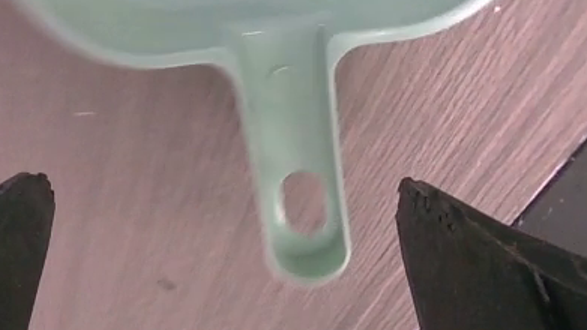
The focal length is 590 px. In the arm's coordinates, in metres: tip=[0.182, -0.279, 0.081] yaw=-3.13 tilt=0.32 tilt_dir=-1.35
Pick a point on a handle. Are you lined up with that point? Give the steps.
Handle: at (285, 71)
Going straight down, the gripper lands at: (238, 75)
Offset right in the image ≈ 0.016 m
Offset up in the image ≈ 0.000 m
Image right, in the arm's axes = (cos(yaw), sin(yaw)) = (cos(-3.13), sin(-3.13)) = (-1.000, -0.012)
Image up, in the arm's axes = (-sin(yaw), cos(yaw)) = (0.012, -1.000)
Move = offset right × image right + offset up × image up = 0.016 × (-1.000, -0.012) + 0.000 × (0.012, -1.000) = (-0.016, 0.000) m
Target = tip + move = (0.182, -0.279) + (-0.016, 0.000) = (0.166, -0.279) m
Distance to move = √((-0.016)² + 0.000²) = 0.016 m
Lined up (within 0.02 m)? 0.016 < 0.02, so yes
